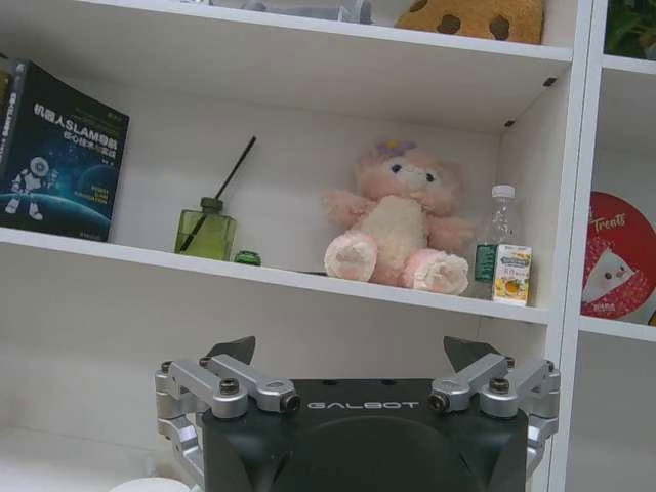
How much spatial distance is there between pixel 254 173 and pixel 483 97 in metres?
0.406

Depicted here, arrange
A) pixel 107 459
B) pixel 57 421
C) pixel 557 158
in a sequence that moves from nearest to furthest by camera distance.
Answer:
pixel 557 158 < pixel 107 459 < pixel 57 421

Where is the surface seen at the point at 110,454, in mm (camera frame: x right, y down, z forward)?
(-362, 335, 664)

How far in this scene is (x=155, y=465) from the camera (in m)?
0.628

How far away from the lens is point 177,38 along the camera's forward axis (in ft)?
1.917

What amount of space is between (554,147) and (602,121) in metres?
0.187

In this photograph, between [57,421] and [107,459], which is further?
[57,421]

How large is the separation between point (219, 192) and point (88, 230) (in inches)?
9.05

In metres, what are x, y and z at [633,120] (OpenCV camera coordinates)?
(0.471, -0.204, 0.618)

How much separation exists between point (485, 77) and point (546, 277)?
29.2 centimetres

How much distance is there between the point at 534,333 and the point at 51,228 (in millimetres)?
712

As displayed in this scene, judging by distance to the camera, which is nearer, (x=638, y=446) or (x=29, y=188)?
(x=29, y=188)

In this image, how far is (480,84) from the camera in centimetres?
58.7

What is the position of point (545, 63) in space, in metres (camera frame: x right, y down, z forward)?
(0.282, -0.246, 0.521)

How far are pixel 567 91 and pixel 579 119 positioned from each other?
0.138ft

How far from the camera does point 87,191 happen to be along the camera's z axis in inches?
26.91

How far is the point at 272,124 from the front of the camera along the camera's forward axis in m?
0.750

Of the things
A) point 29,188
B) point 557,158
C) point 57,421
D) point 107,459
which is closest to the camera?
point 557,158

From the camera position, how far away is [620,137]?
67.7cm

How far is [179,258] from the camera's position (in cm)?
48.3

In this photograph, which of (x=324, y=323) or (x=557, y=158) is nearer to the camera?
(x=557, y=158)

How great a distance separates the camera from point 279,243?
0.730 metres

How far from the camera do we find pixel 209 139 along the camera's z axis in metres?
0.750
